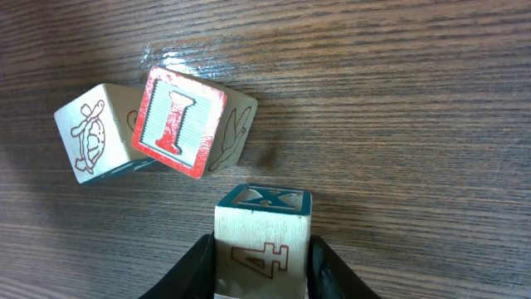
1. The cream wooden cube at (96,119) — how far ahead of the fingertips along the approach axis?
Approximately 0.021 meters.
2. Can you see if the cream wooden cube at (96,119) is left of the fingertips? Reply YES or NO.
YES
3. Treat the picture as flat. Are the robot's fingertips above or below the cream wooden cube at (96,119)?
Below.
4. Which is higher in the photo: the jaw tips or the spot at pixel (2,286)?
The jaw tips.
